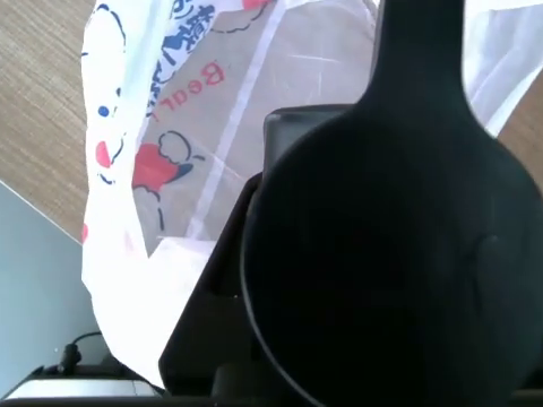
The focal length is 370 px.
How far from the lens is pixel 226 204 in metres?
0.29

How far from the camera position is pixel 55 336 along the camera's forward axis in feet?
3.24

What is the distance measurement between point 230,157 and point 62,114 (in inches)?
5.15

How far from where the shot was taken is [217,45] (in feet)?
0.95

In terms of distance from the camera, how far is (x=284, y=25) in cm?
29.1

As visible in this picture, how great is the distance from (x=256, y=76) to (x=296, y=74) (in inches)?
1.27

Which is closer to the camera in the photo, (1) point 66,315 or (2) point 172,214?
(2) point 172,214

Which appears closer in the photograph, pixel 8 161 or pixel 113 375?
pixel 8 161

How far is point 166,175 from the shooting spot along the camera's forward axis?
283mm

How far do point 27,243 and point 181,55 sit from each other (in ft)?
3.05

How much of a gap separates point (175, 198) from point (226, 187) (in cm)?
3.9

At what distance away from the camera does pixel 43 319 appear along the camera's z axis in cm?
99.0

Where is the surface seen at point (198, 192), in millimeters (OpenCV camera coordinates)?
(-54, -8, 284)

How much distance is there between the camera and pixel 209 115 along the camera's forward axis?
28.7 cm

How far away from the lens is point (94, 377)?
799 mm

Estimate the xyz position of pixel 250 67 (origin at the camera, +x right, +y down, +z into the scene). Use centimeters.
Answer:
(-1.6, -10.7, 29.0)

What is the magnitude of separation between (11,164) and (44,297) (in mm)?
850

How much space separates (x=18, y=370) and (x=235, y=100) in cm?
104.4

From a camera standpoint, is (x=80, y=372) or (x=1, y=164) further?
(x=80, y=372)

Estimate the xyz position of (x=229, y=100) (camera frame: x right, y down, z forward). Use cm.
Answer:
(-3.2, -8.1, 28.8)

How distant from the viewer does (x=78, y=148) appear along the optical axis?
29.2 cm
